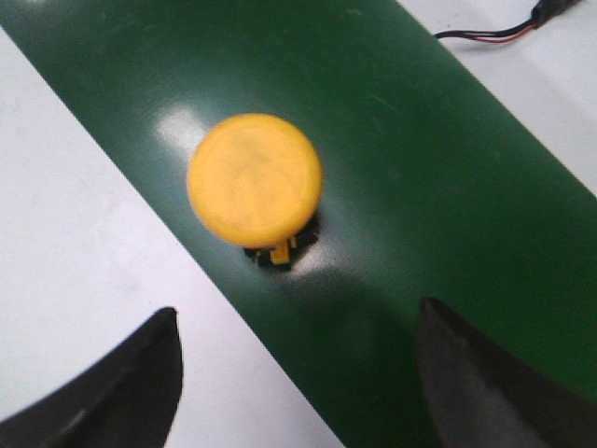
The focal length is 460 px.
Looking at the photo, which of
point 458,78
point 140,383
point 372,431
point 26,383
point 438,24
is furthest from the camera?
point 438,24

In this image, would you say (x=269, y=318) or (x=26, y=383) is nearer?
(x=269, y=318)

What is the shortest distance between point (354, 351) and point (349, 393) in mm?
17

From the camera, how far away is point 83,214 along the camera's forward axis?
276 millimetres

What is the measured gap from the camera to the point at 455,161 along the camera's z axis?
0.664 ft

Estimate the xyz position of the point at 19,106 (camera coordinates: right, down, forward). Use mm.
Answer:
(-172, -66, 288)

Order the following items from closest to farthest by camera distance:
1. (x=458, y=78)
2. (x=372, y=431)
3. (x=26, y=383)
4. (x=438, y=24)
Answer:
(x=372, y=431), (x=458, y=78), (x=26, y=383), (x=438, y=24)

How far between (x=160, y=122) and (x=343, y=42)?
0.092 m

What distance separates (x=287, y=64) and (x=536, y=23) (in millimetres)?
170

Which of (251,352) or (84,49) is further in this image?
(251,352)

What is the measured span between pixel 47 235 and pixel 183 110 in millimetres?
130

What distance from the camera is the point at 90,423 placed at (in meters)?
0.068

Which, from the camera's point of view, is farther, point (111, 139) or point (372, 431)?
point (111, 139)

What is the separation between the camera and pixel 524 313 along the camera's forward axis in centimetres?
19.2

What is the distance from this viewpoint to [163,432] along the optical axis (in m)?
0.100

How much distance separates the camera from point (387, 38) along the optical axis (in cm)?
21.2

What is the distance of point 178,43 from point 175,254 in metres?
0.118

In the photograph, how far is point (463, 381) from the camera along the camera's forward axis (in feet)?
0.292

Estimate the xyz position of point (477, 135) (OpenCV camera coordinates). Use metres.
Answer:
(0.080, -0.034, 0.204)

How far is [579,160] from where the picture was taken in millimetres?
269

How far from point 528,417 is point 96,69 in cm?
21.7

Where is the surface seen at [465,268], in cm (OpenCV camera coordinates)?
(7.2, 2.3, 19.5)

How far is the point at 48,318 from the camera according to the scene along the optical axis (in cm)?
26.6
